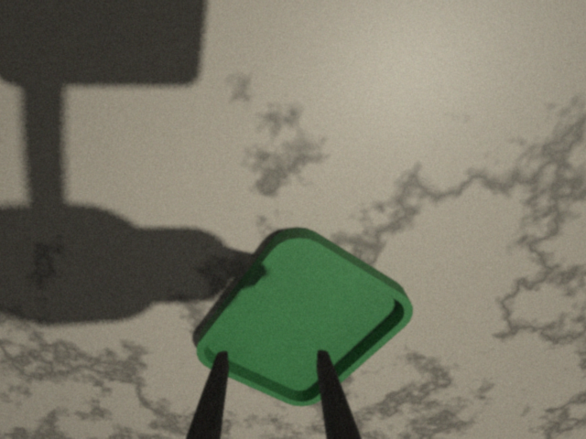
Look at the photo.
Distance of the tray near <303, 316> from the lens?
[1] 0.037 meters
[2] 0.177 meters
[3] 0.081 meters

[2]

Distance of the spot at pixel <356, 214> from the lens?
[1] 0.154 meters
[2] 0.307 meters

[1]

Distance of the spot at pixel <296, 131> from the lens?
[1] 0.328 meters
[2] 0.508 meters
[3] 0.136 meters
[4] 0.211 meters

[3]

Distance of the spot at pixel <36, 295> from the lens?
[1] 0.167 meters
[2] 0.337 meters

[1]

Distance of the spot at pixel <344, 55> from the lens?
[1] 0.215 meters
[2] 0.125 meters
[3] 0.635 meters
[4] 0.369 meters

[2]

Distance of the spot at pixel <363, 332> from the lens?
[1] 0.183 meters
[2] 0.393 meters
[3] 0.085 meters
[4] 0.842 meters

[1]

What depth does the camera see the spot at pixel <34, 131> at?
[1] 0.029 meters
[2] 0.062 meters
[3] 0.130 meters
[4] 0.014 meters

[3]

